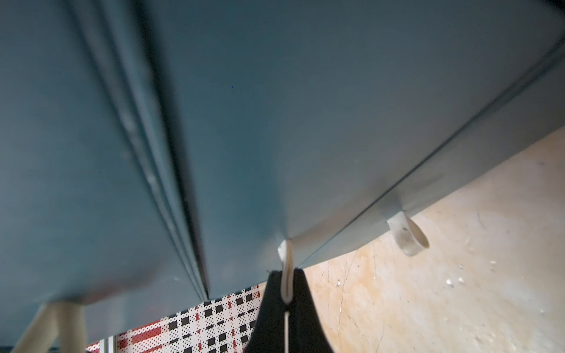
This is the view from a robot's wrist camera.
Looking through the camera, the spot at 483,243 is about 115 millimeters away.
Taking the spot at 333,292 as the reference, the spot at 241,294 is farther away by 441 millimeters.
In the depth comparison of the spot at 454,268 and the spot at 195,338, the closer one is the spot at 454,268.
